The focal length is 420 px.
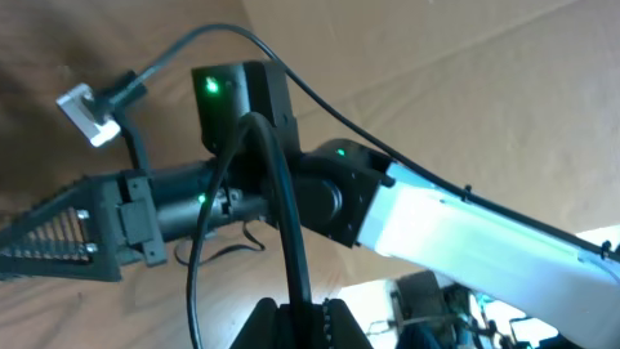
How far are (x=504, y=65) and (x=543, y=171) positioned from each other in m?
0.214

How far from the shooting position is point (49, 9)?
17.68 inches

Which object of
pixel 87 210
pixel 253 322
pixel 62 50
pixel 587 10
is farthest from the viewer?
pixel 587 10

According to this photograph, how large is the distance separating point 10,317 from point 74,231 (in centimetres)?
14.2

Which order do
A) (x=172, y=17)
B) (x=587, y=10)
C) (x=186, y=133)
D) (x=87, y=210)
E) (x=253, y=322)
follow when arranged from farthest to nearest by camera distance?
(x=587, y=10), (x=172, y=17), (x=186, y=133), (x=87, y=210), (x=253, y=322)

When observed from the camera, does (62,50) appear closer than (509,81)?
Yes

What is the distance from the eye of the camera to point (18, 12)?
41.3cm

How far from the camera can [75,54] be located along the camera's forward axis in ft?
1.519

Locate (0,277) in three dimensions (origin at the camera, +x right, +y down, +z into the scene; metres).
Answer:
(-0.186, 0.062, 0.245)

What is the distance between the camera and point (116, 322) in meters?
0.408

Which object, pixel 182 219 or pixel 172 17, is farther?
pixel 172 17

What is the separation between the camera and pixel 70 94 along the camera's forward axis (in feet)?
0.908

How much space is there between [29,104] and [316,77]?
0.581 m

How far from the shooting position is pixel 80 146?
434 mm

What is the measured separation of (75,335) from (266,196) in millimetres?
225

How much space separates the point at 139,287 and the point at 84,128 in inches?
9.03

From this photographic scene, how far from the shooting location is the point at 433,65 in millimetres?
809

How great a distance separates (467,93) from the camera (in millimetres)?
802

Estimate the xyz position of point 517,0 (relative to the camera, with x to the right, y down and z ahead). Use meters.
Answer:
(0.370, -0.311, 0.748)

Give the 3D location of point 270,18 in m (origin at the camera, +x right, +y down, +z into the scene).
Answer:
(-0.086, -0.332, 0.889)

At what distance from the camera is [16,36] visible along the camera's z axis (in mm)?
403

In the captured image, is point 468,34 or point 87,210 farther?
point 468,34

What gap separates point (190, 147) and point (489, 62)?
0.564 meters
